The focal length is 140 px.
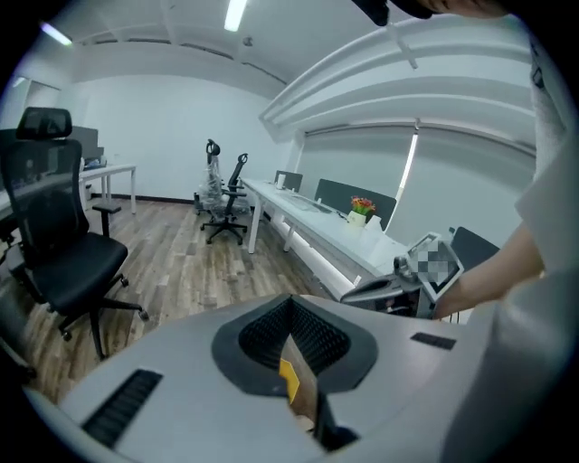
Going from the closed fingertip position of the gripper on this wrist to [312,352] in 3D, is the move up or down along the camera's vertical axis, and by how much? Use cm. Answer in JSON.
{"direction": "down", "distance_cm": 3.0}

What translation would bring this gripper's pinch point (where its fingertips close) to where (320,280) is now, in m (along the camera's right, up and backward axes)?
(0.347, -0.519, -1.320)

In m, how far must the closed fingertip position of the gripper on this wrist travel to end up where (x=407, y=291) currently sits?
0.17

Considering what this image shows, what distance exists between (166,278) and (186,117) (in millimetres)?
2726

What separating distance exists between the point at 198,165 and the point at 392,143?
298.8 centimetres

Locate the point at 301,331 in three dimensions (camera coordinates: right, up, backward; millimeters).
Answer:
(10, -76, -87)

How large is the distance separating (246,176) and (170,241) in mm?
1974

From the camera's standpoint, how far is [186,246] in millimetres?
1317

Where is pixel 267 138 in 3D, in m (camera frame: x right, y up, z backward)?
(-0.448, 1.925, -2.592)

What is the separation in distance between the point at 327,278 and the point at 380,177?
114.5 centimetres

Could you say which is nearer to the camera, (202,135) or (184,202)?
(202,135)

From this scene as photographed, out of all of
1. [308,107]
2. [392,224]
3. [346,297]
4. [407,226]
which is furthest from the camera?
[308,107]

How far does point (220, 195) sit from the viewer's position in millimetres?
1448

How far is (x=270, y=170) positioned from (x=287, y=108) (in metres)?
1.36

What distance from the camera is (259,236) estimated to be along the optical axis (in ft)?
6.70

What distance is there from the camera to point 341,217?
971 mm

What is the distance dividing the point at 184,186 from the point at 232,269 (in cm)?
216.9

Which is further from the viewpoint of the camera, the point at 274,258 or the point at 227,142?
the point at 227,142

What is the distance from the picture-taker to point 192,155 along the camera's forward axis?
207.0cm

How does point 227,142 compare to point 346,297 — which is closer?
point 346,297

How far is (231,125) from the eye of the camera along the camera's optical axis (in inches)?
84.93

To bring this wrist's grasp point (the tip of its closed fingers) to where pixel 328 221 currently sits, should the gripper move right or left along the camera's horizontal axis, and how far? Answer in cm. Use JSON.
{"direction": "right", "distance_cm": 22.0}

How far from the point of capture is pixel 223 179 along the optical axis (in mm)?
2537

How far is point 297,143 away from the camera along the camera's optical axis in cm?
214.4

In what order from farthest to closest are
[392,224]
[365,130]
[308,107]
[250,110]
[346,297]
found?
[250,110], [308,107], [365,130], [392,224], [346,297]

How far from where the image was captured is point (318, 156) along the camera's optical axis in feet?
6.11

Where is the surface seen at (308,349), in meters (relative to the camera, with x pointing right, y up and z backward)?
(0.014, -0.086, -0.078)
